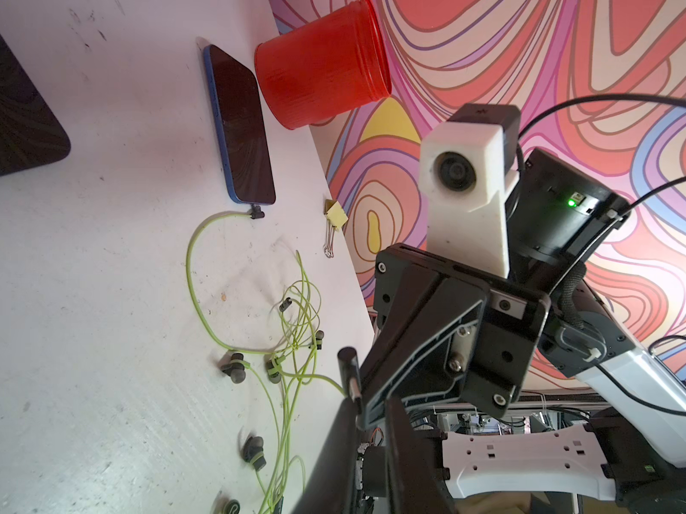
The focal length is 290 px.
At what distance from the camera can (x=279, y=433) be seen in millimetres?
315

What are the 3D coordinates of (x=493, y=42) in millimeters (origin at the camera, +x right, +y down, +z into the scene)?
(234, -312, 420)

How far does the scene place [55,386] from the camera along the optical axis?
0.16 metres

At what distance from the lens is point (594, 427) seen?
1.106 ft

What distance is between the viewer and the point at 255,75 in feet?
1.22

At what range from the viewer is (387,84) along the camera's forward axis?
0.38m

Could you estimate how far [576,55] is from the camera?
0.40m

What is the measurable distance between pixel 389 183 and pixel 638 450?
0.49 meters

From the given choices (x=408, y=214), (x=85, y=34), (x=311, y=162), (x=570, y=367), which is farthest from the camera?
(x=408, y=214)

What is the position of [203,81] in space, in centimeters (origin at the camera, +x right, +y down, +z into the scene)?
(-13.3, -16.0, 29.0)

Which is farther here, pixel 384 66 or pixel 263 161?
pixel 384 66

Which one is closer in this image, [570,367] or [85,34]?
[85,34]

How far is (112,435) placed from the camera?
0.602 ft

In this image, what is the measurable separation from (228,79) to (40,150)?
19.1cm

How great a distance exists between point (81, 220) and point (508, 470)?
48.3cm

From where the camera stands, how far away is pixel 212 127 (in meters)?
0.29

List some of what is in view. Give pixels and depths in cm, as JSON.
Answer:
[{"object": "red cup", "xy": [320, 67], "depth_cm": 34.9}, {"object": "seated plug", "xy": [256, 212], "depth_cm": 32.5}]

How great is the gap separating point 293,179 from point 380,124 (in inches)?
8.25
